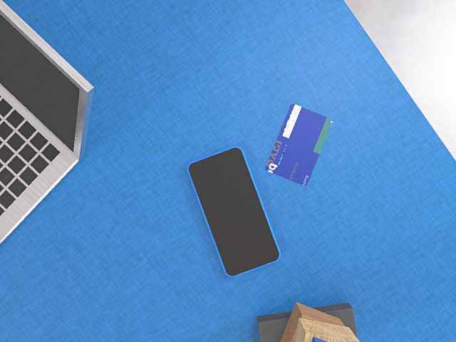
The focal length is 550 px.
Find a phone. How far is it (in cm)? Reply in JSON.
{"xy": [234, 211], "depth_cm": 65.1}
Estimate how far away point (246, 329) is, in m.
0.660
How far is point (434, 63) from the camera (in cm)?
143.4
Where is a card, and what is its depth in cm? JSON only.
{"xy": [298, 144], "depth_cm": 65.7}
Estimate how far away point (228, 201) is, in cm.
65.1
